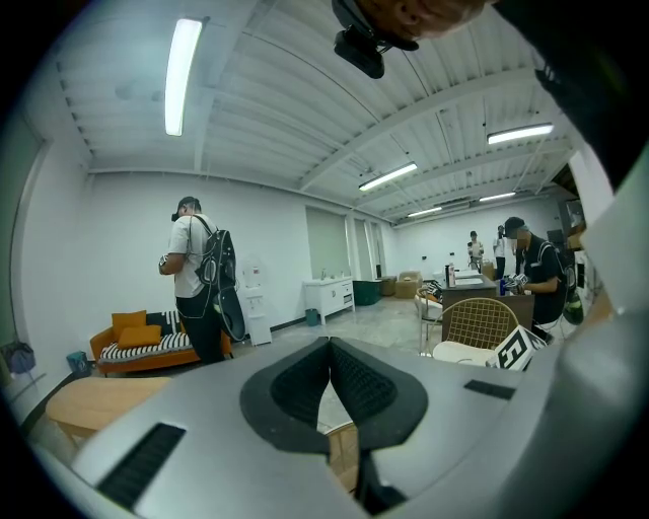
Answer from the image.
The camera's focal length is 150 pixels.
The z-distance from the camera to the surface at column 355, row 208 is 4.23m.
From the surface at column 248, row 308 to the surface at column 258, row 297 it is 0.21m.
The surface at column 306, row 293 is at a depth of 2.97m.
